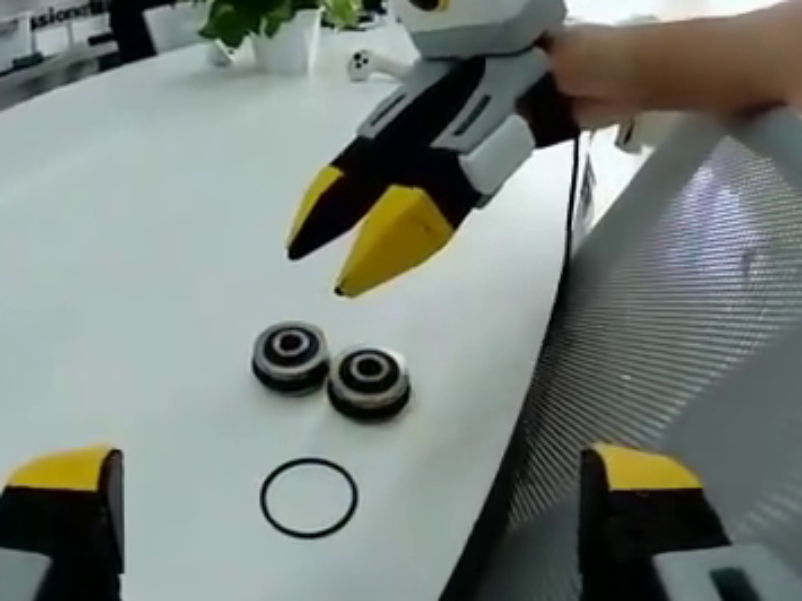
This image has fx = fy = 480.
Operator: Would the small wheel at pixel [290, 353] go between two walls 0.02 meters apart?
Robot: no
